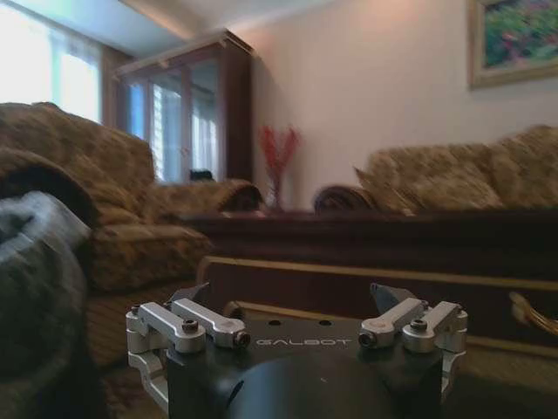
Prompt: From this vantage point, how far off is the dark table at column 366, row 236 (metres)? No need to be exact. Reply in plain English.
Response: From where the picture was taken, the dark table at column 366, row 236 is about 0.57 metres away.

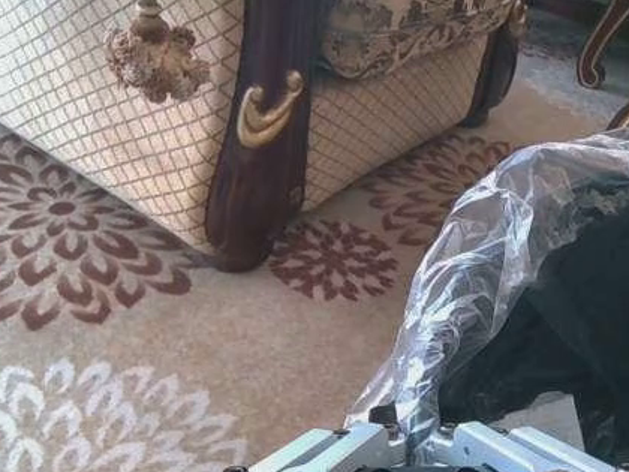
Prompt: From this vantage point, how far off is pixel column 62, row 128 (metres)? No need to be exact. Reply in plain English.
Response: From where the picture was taken, pixel column 62, row 128 is about 0.96 metres away.

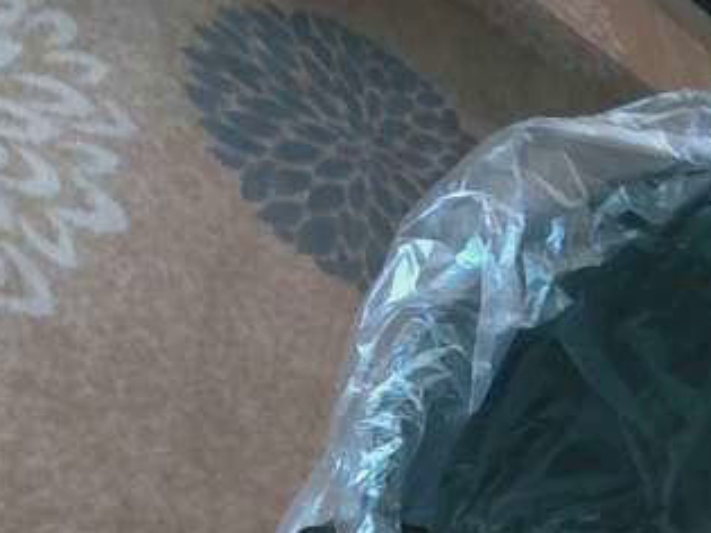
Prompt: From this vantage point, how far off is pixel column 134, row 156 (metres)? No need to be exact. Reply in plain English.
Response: From where the picture was taken, pixel column 134, row 156 is about 0.67 metres away.

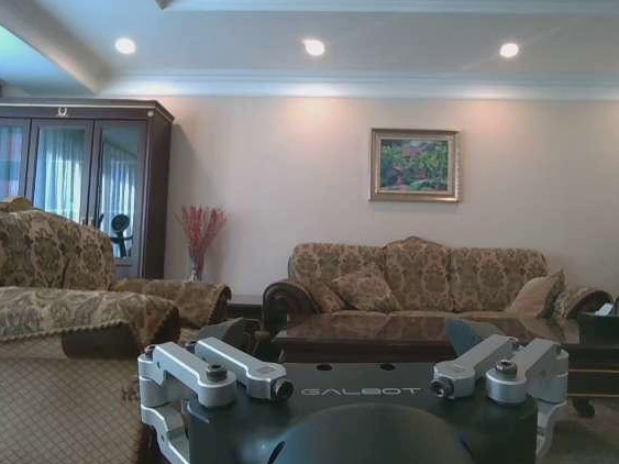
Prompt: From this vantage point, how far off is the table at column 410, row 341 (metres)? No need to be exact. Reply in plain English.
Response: From where the picture was taken, the table at column 410, row 341 is about 1.64 metres away.

